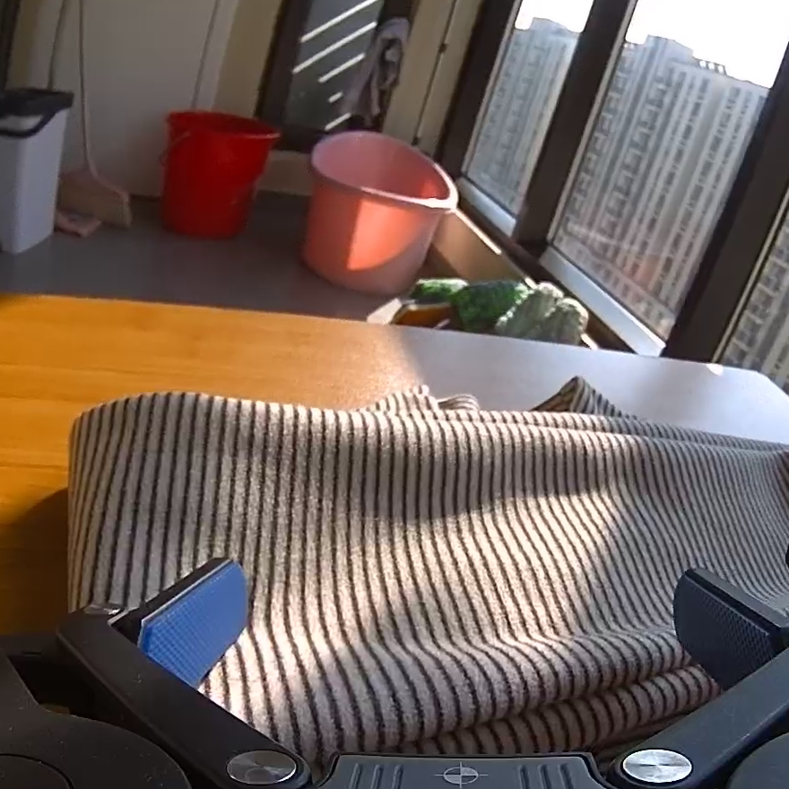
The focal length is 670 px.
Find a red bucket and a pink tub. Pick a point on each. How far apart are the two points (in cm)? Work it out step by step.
Red bucket: at (219, 155), depth ≈ 168.5 cm
Pink tub: at (377, 196), depth ≈ 164.2 cm
Gap across the image ≈ 48.6 cm
Depth gap = 168.5 - 164.2 = 4.3 cm
Total distance = √(gap across the image² + depth gap²) = √(48.6² + 4.3²) = 48.8 cm
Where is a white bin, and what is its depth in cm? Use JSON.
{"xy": [24, 123], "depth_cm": 122.9}
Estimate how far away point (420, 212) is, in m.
1.715
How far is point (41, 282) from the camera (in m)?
1.319
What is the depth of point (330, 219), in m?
1.717
